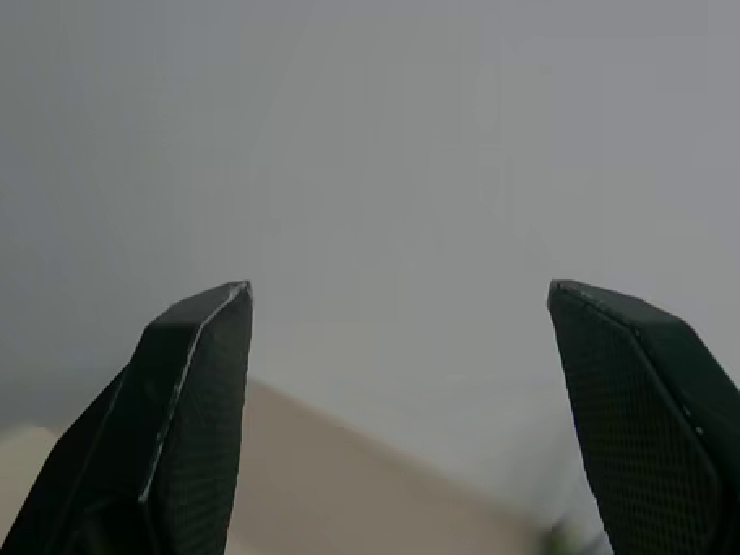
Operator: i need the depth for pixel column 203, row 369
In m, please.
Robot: Its depth is about 0.074 m.
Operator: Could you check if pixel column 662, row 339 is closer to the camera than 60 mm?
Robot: no
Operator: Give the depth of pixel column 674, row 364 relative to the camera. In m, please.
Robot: Its depth is about 0.071 m.
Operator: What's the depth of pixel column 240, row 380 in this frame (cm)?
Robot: Roughly 9.4 cm.
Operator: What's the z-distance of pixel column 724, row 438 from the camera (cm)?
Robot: Roughly 6.3 cm.
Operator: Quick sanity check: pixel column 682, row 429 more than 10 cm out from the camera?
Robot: no
